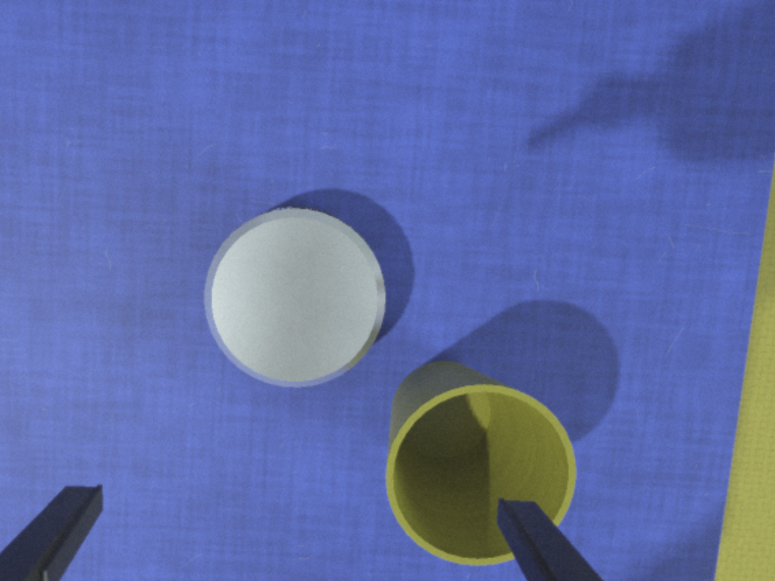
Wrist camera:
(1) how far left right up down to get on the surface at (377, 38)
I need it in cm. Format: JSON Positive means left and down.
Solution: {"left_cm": -3.4, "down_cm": -11.8}
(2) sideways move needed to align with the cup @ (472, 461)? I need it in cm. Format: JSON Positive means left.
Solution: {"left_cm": -8.4}
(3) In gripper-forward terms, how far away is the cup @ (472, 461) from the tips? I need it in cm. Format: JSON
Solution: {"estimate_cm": 22.3}
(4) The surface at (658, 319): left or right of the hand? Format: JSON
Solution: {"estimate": "right"}
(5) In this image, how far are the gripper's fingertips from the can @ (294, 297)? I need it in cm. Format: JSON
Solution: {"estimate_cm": 20.4}
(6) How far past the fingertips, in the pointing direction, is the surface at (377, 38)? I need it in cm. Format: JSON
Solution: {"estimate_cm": 24.2}
